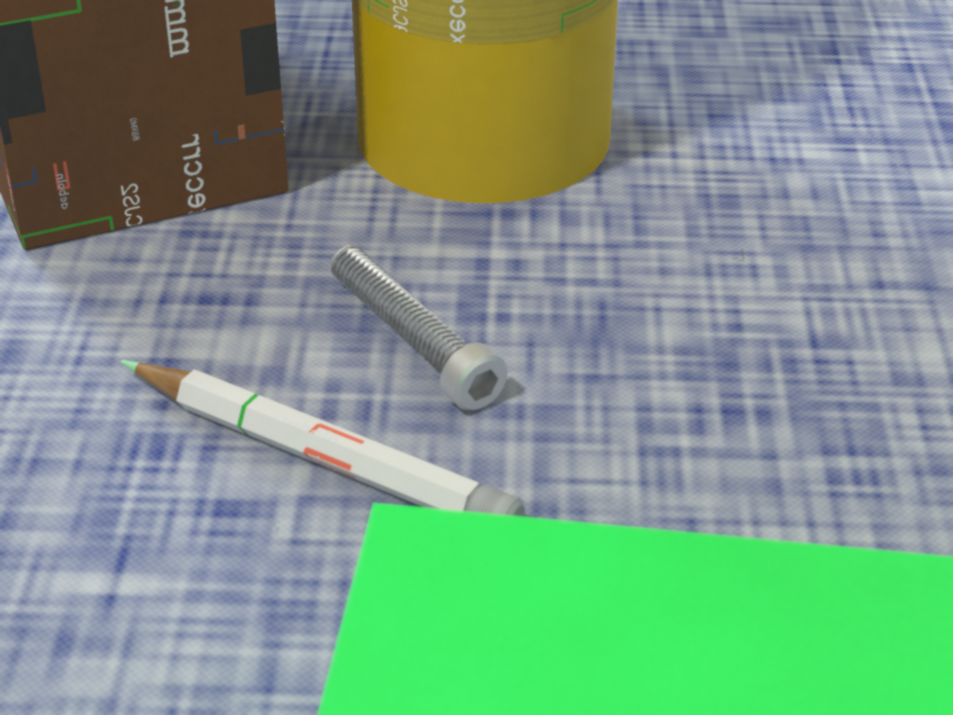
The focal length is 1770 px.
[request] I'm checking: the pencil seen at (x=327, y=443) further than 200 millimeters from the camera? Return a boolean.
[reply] true
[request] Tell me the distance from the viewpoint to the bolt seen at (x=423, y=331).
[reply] The z-distance from the camera to the bolt seen at (x=423, y=331) is 343 millimeters.
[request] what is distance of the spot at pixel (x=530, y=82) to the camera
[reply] In camera coordinates, the spot at pixel (x=530, y=82) has a depth of 379 millimeters.
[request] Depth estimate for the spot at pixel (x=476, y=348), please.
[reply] Measured from the camera, the spot at pixel (x=476, y=348) is 334 millimeters away.
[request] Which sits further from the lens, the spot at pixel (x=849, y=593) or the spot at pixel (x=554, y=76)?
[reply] Of the pair the spot at pixel (x=554, y=76) and the spot at pixel (x=849, y=593), the one farther out is the spot at pixel (x=554, y=76).
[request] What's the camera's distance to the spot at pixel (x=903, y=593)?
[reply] The spot at pixel (x=903, y=593) lies at roughly 218 millimeters from the camera.
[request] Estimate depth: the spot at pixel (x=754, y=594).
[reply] Relative to the camera, the spot at pixel (x=754, y=594) sits at a depth of 217 millimeters.
